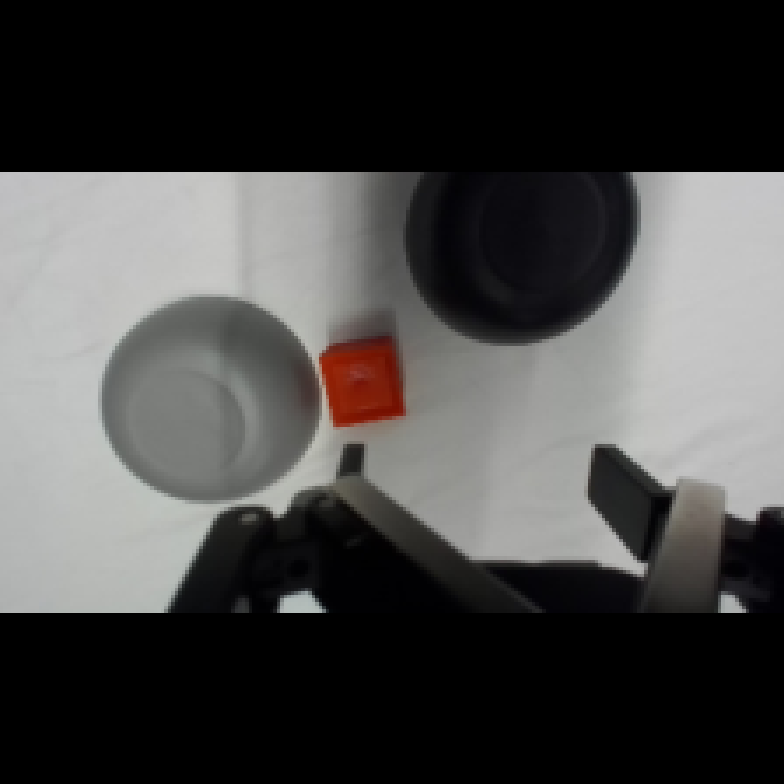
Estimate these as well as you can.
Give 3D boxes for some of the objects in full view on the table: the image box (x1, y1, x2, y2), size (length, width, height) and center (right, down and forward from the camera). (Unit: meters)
1. gray bowl: [102, 298, 322, 504]; [0.146, 0.141, 0.066]; [-0.132, 0.007, 0.326] m

